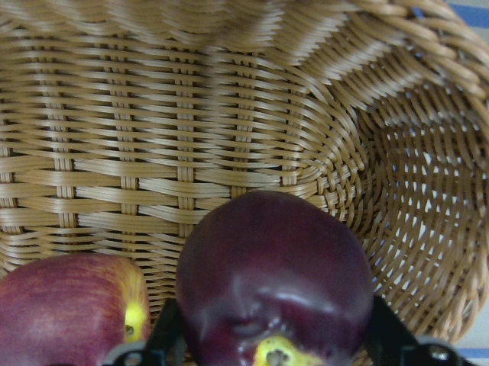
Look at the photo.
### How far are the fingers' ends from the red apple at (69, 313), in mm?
88

